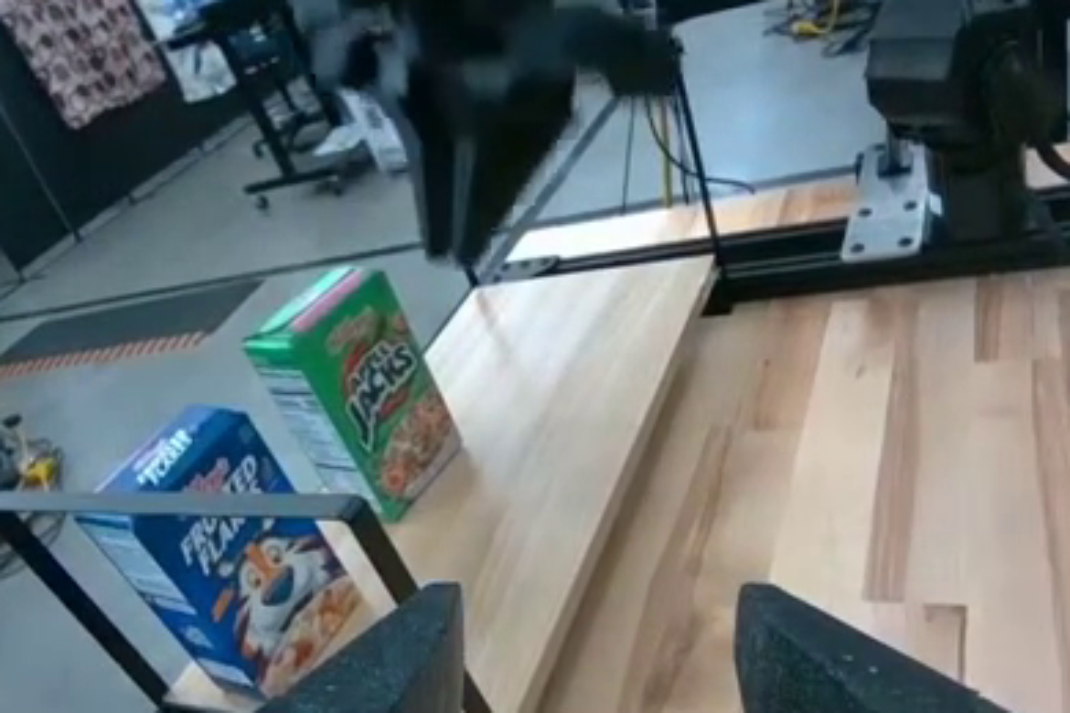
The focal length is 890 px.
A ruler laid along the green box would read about 127 mm.
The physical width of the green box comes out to 81 mm.
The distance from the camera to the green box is 459 mm.
